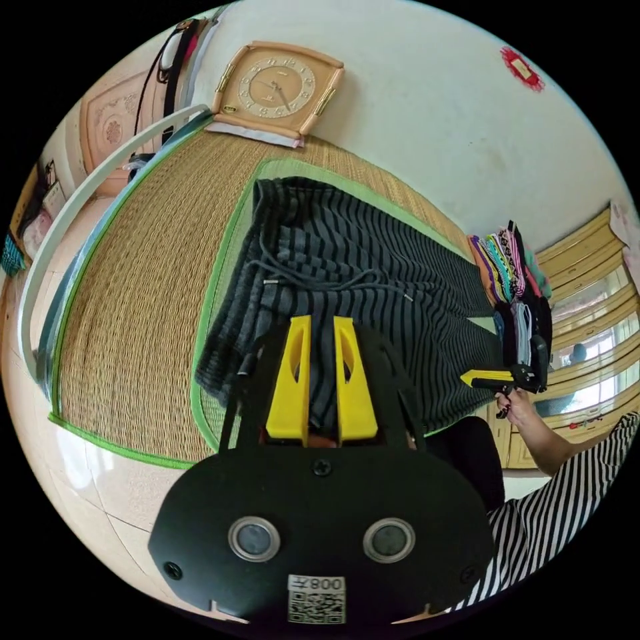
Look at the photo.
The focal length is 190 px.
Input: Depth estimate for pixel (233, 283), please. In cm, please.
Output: 21.5 centimetres
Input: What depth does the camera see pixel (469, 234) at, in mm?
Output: 860 millimetres
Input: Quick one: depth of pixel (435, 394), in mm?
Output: 320 millimetres
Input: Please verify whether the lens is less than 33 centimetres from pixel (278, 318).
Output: yes
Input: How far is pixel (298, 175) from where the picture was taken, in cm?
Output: 36.2 centimetres
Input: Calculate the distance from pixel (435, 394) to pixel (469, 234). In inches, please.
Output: 43.7 inches
